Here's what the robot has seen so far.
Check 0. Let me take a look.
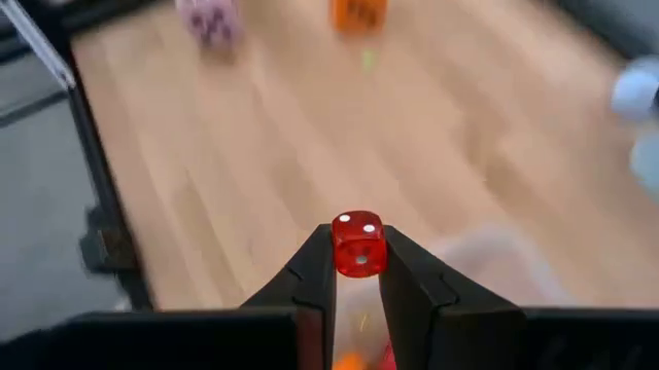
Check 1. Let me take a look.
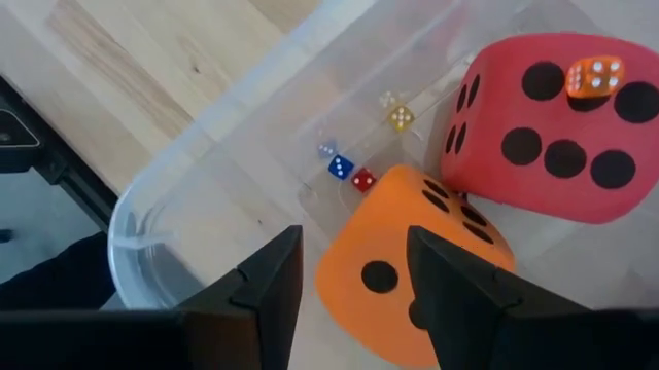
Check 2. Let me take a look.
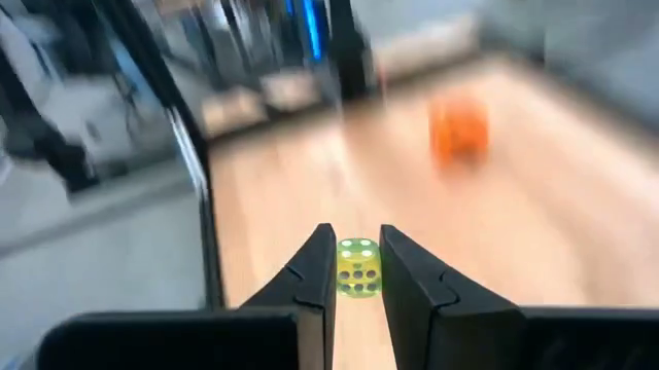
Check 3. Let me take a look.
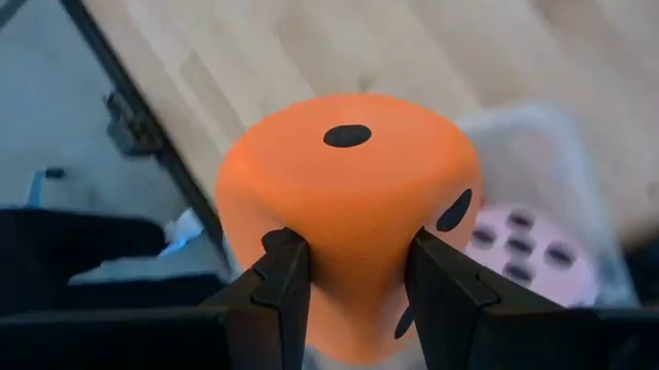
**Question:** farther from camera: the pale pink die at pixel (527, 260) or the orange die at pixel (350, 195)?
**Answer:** the pale pink die

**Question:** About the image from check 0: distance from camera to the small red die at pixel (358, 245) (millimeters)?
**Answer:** 89 mm

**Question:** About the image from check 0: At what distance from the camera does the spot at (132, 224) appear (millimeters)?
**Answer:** 439 mm

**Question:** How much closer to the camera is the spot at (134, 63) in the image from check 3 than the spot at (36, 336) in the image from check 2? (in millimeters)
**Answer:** 931 mm

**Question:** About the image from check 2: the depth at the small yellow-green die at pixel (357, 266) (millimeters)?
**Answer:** 93 mm

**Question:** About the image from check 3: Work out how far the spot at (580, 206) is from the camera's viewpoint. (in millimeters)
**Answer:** 343 mm

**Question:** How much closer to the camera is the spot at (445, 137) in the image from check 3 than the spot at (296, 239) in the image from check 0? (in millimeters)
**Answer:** 297 mm

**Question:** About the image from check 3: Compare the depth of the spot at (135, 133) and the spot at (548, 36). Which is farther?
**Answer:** the spot at (135, 133)

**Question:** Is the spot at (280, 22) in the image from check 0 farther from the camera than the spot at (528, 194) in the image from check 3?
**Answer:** yes

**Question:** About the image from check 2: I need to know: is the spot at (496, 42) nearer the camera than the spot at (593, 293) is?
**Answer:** no

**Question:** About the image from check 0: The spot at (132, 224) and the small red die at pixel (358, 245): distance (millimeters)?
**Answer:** 441 mm

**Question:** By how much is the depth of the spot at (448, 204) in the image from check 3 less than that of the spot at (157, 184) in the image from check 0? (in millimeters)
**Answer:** 350 mm

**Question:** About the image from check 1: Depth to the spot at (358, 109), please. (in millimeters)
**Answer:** 240 mm

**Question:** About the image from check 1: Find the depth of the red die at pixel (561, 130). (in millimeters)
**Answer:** 143 mm

